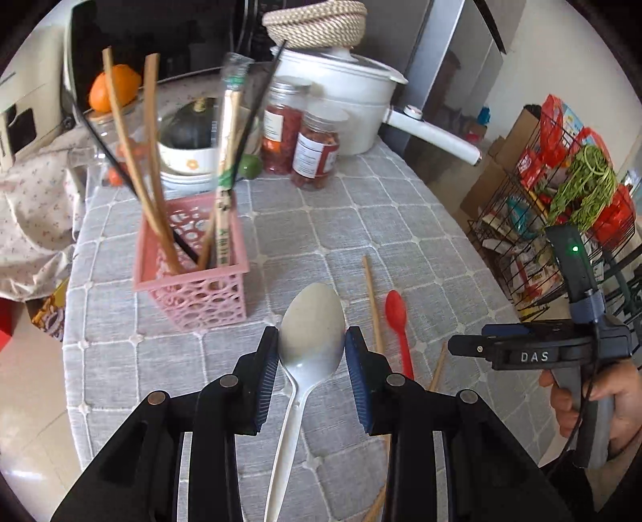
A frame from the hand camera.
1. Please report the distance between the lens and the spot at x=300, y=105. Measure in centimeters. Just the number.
26.9
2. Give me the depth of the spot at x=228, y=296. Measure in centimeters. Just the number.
18.0
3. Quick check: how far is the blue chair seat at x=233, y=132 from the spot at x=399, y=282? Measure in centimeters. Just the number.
blue chair seat not visible
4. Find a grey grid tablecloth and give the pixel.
x=361, y=217
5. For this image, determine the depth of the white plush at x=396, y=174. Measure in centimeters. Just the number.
no white plush visible
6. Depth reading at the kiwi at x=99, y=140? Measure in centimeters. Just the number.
kiwi not found
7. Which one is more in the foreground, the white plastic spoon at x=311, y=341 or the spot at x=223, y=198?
white plastic spoon at x=311, y=341
